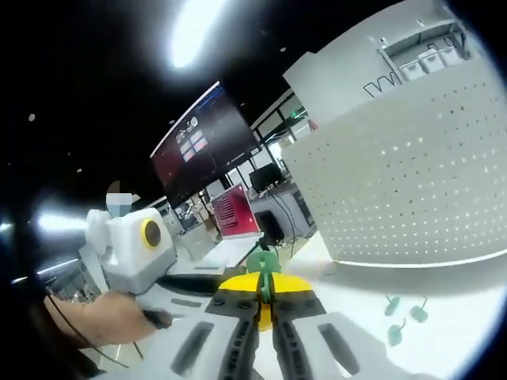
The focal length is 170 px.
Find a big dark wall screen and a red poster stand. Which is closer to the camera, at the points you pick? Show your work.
Big dark wall screen: at (200, 152), depth ~ 67.2 cm
Red poster stand: at (234, 214), depth ~ 80.1 cm
Depths: 67.2 < 80.1
Closer to the camera: big dark wall screen
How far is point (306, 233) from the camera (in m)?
2.65
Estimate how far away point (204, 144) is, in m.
0.65
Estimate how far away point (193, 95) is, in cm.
218.0
